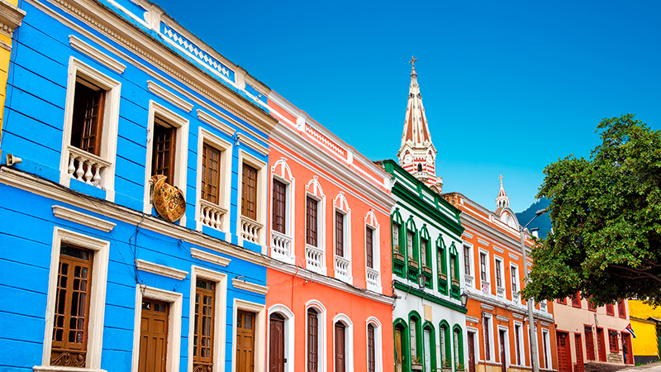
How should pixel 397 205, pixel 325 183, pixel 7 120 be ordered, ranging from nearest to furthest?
pixel 7 120 → pixel 325 183 → pixel 397 205

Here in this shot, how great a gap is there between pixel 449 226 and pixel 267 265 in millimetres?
13058

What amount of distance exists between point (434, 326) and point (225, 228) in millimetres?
12035

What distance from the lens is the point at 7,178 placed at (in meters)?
9.41

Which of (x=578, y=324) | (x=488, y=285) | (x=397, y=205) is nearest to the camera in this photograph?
(x=397, y=205)

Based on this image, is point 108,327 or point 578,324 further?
point 578,324

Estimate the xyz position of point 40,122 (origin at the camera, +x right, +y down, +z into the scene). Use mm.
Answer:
(-4204, -915, 10094)

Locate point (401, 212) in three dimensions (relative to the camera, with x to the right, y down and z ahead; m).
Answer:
(2.32, 0.85, 22.88)

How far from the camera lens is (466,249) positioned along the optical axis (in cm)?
2842

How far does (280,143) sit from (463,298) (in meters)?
12.8

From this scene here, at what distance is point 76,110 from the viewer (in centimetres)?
1162

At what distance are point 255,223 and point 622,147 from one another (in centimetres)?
1174

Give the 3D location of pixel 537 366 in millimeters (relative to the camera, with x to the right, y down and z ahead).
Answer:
(8743, 7626, 29453)

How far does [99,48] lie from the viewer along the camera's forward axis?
1140 centimetres

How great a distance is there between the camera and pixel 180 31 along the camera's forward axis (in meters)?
13.4

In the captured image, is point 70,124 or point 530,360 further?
point 530,360

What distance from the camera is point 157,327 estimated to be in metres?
12.1

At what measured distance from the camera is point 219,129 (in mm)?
14266

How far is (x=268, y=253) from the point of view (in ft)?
49.9

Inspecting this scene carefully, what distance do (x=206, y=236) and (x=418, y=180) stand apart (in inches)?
503

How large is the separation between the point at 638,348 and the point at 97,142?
139ft

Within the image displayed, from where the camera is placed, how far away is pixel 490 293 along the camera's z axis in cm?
2938

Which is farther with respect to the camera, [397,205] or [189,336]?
[397,205]
